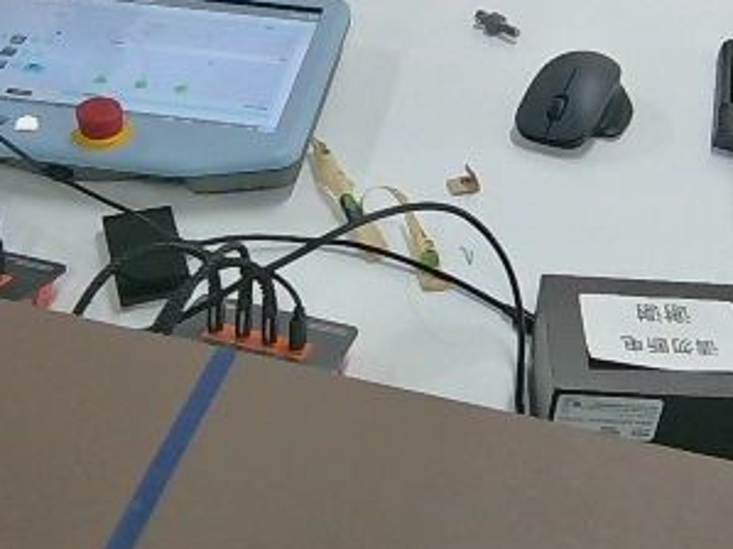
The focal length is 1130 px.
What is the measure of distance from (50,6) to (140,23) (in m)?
0.07

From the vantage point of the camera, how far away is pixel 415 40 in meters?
0.88

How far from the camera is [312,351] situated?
59.9 cm

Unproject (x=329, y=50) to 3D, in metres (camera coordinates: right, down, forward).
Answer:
(-0.026, -0.160, 0.803)

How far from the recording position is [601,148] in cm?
78.4

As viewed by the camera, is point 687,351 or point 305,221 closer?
point 687,351

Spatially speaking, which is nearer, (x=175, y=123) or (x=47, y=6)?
(x=175, y=123)

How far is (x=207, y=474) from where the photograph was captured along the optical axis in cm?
44.6

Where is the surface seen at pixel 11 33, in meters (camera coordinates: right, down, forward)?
(-0.255, -0.174, 0.821)

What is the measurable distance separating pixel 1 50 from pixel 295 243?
27.2 cm

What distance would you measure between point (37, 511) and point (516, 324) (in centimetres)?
30.9

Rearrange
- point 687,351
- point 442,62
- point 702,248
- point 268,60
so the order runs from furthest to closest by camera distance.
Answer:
point 442,62 → point 268,60 → point 702,248 → point 687,351

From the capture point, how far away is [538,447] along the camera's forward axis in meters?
0.46

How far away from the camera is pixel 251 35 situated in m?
0.82

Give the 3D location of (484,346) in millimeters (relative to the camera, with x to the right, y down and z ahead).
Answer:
(67, 41, 641)

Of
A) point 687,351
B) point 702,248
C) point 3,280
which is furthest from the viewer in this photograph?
point 702,248

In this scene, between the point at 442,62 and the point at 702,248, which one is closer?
the point at 702,248

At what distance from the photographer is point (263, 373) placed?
19.06 inches

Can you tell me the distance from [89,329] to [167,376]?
0.04 meters

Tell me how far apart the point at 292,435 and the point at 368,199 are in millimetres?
291

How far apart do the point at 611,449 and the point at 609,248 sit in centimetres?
26.9

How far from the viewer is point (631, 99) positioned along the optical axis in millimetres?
829

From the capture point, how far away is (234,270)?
677 mm
